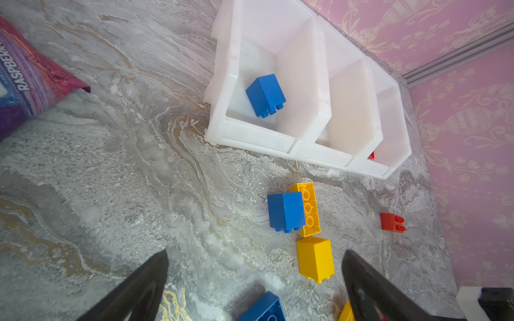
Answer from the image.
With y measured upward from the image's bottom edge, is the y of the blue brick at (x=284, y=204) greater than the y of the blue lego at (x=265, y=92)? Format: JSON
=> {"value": "no"}
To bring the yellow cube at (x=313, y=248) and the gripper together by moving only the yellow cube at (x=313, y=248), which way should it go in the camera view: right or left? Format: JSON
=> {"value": "left"}
